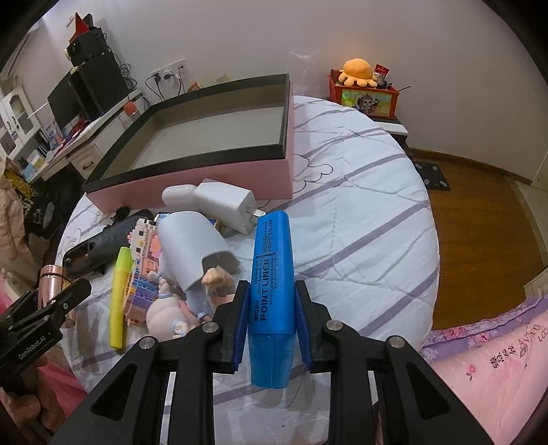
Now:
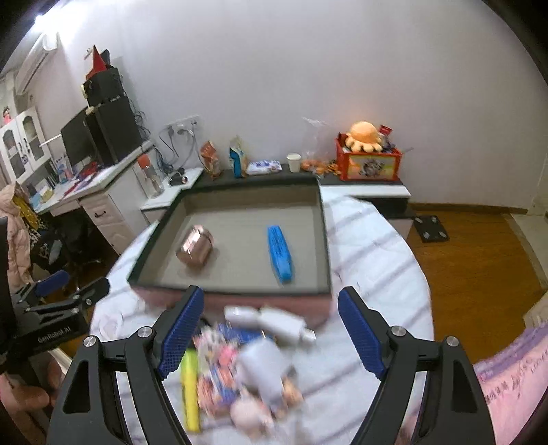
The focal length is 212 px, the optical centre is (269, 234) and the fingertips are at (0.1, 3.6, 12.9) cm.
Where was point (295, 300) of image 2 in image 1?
[238, 165]
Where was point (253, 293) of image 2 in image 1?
[194, 165]
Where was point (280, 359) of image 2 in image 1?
[207, 236]
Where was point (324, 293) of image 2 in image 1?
[274, 150]
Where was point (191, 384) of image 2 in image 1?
[119, 287]
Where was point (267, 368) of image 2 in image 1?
[183, 243]
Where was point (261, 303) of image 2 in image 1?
[202, 178]
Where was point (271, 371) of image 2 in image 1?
[188, 248]
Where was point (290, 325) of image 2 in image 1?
[230, 196]
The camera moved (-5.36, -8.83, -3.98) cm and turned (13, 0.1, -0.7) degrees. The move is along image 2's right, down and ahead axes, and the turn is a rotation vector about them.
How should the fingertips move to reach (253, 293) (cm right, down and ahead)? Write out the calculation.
Same point in image 1: (194, 165)
Lens distortion: too large to triangulate
Depth by eye ≈ 21.8 cm
Right of the camera = (x − centre x) × depth ÷ focal length = (253 − 269) × 21.8 ÷ 212 = -1.6 cm
Down from the camera = (y − centre y) × depth ÷ focal length = (293 − 234) × 21.8 ÷ 212 = 6.1 cm
From the fingertips = (right, down, depth) − fingertips = (-1.6, 6.1, 21.8) − (0.1, 3.6, 12.9) = (-1.7, 2.5, 8.9) cm
Between the fingers? no
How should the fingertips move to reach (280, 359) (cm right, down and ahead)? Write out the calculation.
Same point in image 1: (207, 236)
Lens distortion: too large to triangulate
Depth by eye ≈ 17.9 cm
Right of the camera ≈ 1.0 cm
Down from the camera ≈ 12.1 cm
From the fingertips = (right, down, depth) − fingertips = (1.0, 12.1, 17.9) − (0.1, 3.6, 12.9) = (0.9, 8.5, 5.0) cm
Between the fingers? no
